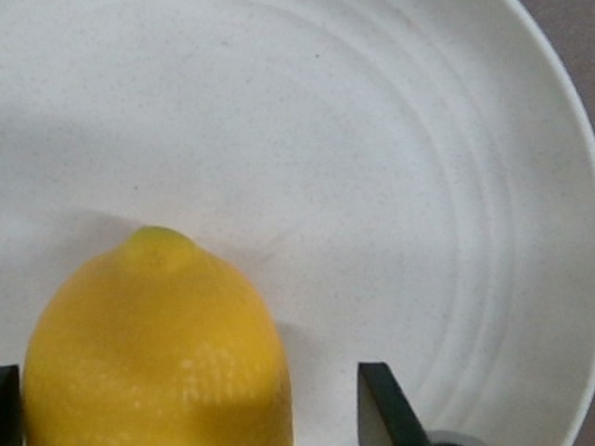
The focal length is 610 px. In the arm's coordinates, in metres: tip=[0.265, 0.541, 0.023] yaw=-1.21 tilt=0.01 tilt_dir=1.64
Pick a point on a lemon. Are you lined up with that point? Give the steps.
Lemon: at (157, 390)
Where the gripper would land: (189, 377)
Gap right in the picture ≈ -0.005 m
Gap up in the picture ≈ 0.013 m, after correcting for the viewing angle (in raw pixels, the point is below the landing spot)
Picture right, in the arm's axes = (cos(yaw), sin(yaw)) = (cos(-1.21), sin(-1.21)) = (0.353, -0.936)
Picture up, in the arm's axes = (-sin(yaw), cos(yaw)) = (0.936, 0.353)
Move = gap right * picture right + gap up * picture up = -0.005 * (0.353, -0.936) + 0.013 * (0.936, 0.353) = (0.010, 0.009) m
New position = tip + move = (0.265, 0.541) + (0.010, 0.009) = (0.275, 0.550) m
Distance to move = sqrt(0.010^2 + 0.009^2) = 0.013 m
Lined up (within 0.02 m)? 0.013 < 0.02, so yes
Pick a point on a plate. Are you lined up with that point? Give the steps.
Plate: at (216, 44)
Where the gripper would land: (189, 377)
Gap right in the picture ≈ 0.009 m
Gap up in the picture ≈ 0.091 m
Picture right, in the arm's axes = (cos(yaw), sin(yaw)) = (cos(-1.21), sin(-1.21)) = (0.353, -0.936)
Picture up, in the arm's axes = (-sin(yaw), cos(yaw)) = (0.936, 0.353)
Move = gap right * picture right + gap up * picture up = 0.009 * (0.353, -0.936) + 0.091 * (0.936, 0.353) = (0.088, 0.024) m
New position = tip + move = (0.265, 0.541) + (0.088, 0.024) = (0.353, 0.565) m
Distance to move = sqrt(0.088^2 + 0.024^2) = 0.091 m
Lined up (within 0.02 m)? 0.091 >= 0.02, so no
